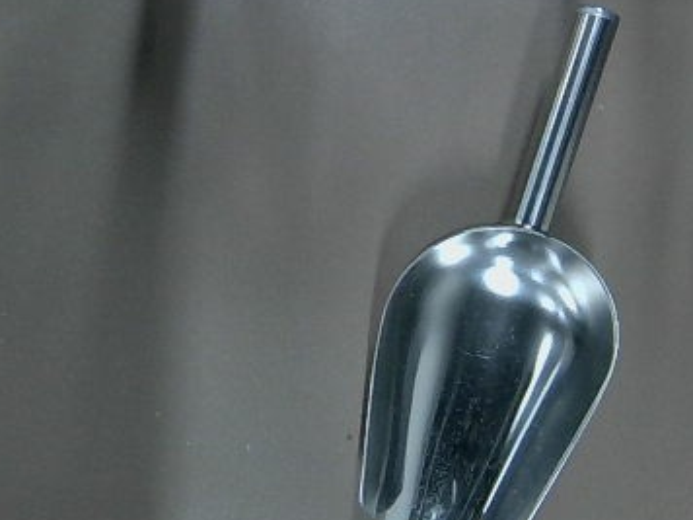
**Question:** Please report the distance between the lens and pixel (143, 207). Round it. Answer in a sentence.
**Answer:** Pixel (143, 207) lies at roughly 0.41 m from the camera.

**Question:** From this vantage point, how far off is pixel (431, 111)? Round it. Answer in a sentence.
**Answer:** In this image, the depth of pixel (431, 111) is roughly 0.42 m.

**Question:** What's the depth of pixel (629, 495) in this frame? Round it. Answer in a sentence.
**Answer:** Pixel (629, 495) sits 0.42 m from the camera.

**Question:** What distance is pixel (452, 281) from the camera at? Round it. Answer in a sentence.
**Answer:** The depth of pixel (452, 281) is 0.38 m.

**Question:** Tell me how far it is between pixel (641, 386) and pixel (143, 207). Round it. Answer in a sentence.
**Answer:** Going straight from pixel (641, 386) to pixel (143, 207) covers 0.24 m.

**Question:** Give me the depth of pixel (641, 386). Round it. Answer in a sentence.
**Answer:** Pixel (641, 386) sits 0.43 m from the camera.

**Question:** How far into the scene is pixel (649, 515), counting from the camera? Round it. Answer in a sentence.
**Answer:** By my estimate, pixel (649, 515) is 0.43 m from the camera.

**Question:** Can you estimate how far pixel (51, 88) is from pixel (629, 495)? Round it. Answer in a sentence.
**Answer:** In the real scene, pixel (629, 495) and pixel (51, 88) are separated by 0.32 m, point to point.

